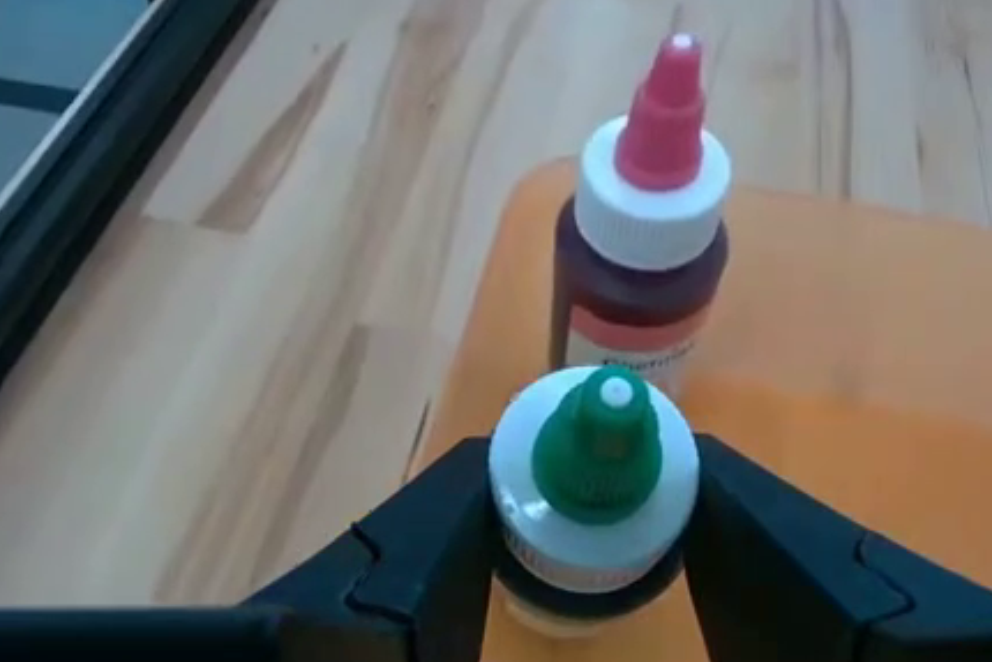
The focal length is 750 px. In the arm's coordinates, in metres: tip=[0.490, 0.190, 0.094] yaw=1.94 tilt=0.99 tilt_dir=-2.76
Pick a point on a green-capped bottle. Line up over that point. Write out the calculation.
Green-capped bottle: pixel (591, 487)
Spot straight below the gripper: (593, 475)
Error right in the picture ≈ -0.001 m
Error up in the picture ≈ -0.011 m
Picture right, in the arm's axes = (cos(yaw), sin(yaw)) = (cos(1.94), sin(1.94)) = (-0.361, 0.933)
Picture up, in the arm's axes = (-sin(yaw), cos(yaw)) = (-0.933, -0.361)
Move = error right × picture right + error up × picture up = -0.001 × (-0.361, 0.933) + (-0.011) × (-0.933, -0.361) = (0.011, 0.003) m
Target = tip + move = (0.490, 0.190) + (0.011, 0.003) = (0.501, 0.193) m
Distance to move = √(0.011² + 0.003²) = 0.011 m
Lined up before the move (within 0.02 m)? 0.011 < 0.02, so yes
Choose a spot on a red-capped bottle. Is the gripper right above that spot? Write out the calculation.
Red-capped bottle: pixel (642, 234)
Spot straight below the gripper: (593, 475)
Error right in the picture ≈ 0.012 m
Error up in the picture ≈ 0.045 m
Picture right, in the arm's axes = (cos(yaw), sin(yaw)) = (cos(1.94), sin(1.94)) = (-0.361, 0.933)
Picture up, in the arm's axes = (-sin(yaw), cos(yaw)) = (-0.933, -0.361)
Move = error right × picture right + error up × picture up = 0.012 × (-0.361, 0.933) + 0.045 × (-0.933, -0.361) = (-0.046, -0.005) m
Target = tip + move = (0.490, 0.190) + (-0.046, -0.005) = (0.444, 0.185) m
Distance to move = √((-0.046)² + (-0.005)²) = 0.046 m
Lined up (within 0.02 m)? 0.046 ≥ 0.02, so no
